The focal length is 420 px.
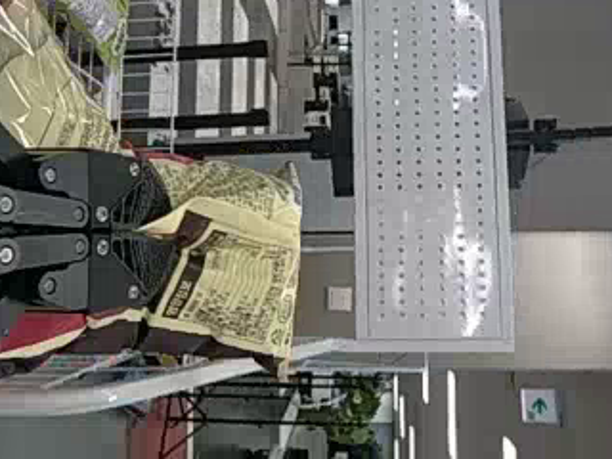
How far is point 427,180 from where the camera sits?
56.3cm

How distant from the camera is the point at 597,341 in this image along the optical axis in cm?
199.6

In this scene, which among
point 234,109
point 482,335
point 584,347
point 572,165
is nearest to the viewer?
point 482,335

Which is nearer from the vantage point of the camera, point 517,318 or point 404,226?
point 404,226

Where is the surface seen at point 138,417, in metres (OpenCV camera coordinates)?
(-0.893, 1.005, 2.222)

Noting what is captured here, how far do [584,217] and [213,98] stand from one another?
301.4 centimetres

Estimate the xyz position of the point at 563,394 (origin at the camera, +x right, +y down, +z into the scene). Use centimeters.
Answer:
(177.2, 114.1, 280.7)

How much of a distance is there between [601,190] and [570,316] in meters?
0.872

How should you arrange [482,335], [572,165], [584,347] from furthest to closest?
[572,165]
[584,347]
[482,335]

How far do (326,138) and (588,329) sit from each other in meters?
1.641

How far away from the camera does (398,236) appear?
554 mm

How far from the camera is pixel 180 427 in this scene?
8.494 feet

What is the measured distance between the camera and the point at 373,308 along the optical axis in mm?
544

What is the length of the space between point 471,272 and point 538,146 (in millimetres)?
1090

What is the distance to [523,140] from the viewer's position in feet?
4.598

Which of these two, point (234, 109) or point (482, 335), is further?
point (234, 109)

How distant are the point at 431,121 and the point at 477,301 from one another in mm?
253

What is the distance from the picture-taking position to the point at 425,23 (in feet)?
1.969

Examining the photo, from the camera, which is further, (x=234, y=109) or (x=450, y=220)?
(x=234, y=109)

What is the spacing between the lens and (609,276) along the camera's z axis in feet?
6.603

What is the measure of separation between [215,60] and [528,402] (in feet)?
12.218

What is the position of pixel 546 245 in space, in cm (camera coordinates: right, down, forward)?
(120.7, 8.2, 205.4)

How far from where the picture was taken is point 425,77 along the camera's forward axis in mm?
590
